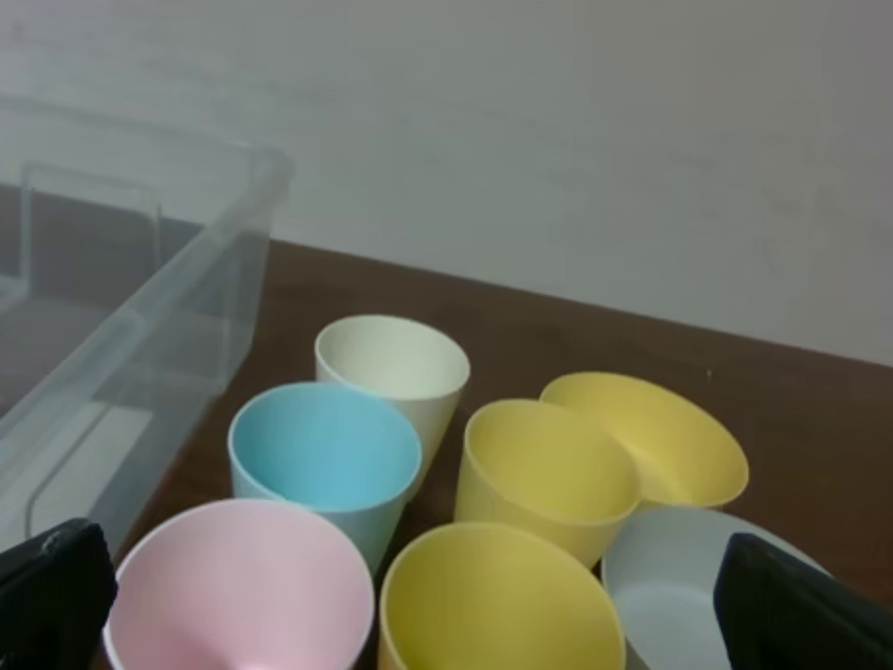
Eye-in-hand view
Input: In this wrist-cam shot, is the yellow cup located at (686, 450) on the left or the right side of the fingers? Tell me briefly.
Output: Right, I think.
Input: Looking down from my wrist, is the container located at (26, 237) off to my left? Write 1 for yes and 0 for no.
Output: 1
Input: Could you work out how far sideways the hand has to go to line up with the pink cup located at (243, 612) (mm)? A rough figure will do. Reply in plain English.
Output: 61 millimeters left to line up with the pink cup located at (243, 612).
Input: does the gripper need to shift right to line up with the yellow bowl located at (548, 477)
Write 1 for yes and 0 for no.
Output: 1
